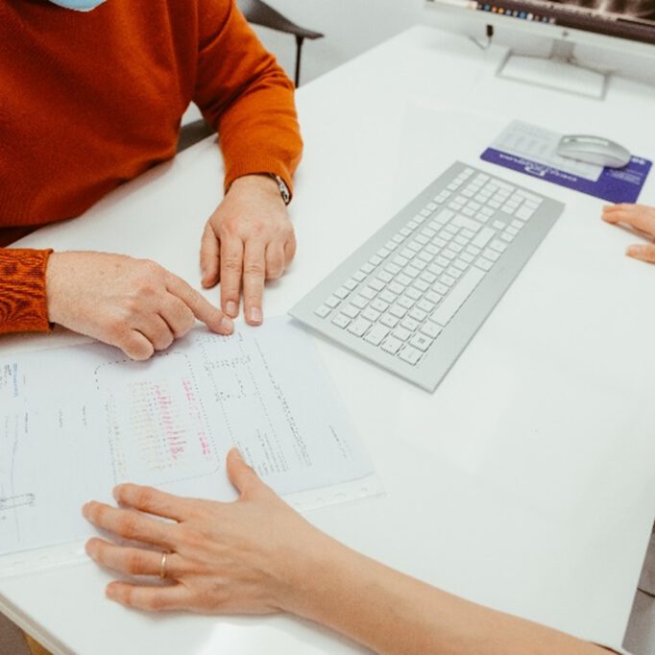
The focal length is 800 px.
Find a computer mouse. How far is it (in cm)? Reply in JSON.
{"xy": [594, 151], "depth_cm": 106.6}
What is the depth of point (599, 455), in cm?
69.8
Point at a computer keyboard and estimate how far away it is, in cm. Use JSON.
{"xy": [432, 273], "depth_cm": 83.5}
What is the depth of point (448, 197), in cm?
94.6
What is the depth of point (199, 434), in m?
0.684
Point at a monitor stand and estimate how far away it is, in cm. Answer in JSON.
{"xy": [556, 72], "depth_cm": 133.2}
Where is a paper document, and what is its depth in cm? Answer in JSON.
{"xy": [143, 436], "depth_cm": 68.1}
